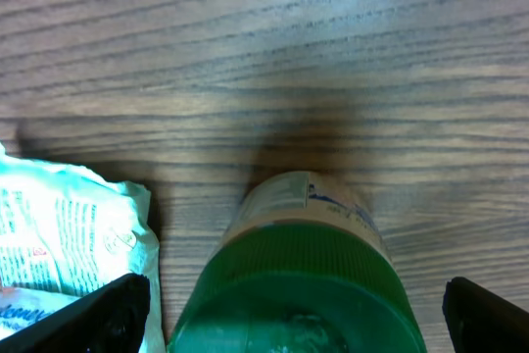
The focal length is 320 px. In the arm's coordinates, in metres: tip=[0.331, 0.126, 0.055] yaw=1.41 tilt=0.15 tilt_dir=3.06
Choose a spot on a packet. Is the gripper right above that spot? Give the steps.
Packet: at (72, 235)
Spot straight below the gripper: (297, 292)
Error right in the image ≈ -0.095 m
Error up in the image ≈ -0.001 m
Image right, in the arm's axes = (cos(yaw), sin(yaw)) = (cos(1.41), sin(1.41)) = (0.160, 0.987)
Image up, in the arm's axes = (-sin(yaw), cos(yaw)) = (-0.987, 0.160)
Move = error right · image right + error up · image up = -0.095 · (0.160, 0.987) + (-0.001) · (-0.987, 0.160) = (-0.014, -0.094) m
New position = tip + move = (0.331, 0.126) + (-0.014, -0.094) = (0.317, 0.032) m
Distance to move = √((-0.014)² + (-0.094)²) = 0.095 m
Lined up (within 0.02 m)? 0.095 ≥ 0.02, so no
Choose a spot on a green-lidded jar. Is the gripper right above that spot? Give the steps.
Green-lidded jar: at (299, 293)
Spot straight below the gripper: (297, 292)
Error right in the image ≈ 0.001 m
Error up in the image ≈ 0.014 m
Image right, in the arm's axes = (cos(yaw), sin(yaw)) = (cos(1.41), sin(1.41)) = (0.160, 0.987)
Image up, in the arm's axes = (-sin(yaw), cos(yaw)) = (-0.987, 0.160)
Move = error right · image right + error up · image up = 0.001 · (0.160, 0.987) + 0.014 · (-0.987, 0.160) = (-0.014, 0.003) m
New position = tip + move = (0.331, 0.126) + (-0.014, 0.003) = (0.317, 0.129) m
Distance to move = √((-0.014)² + 0.003²) = 0.014 m
Lined up (within 0.02 m)? 0.014 < 0.02, so yes
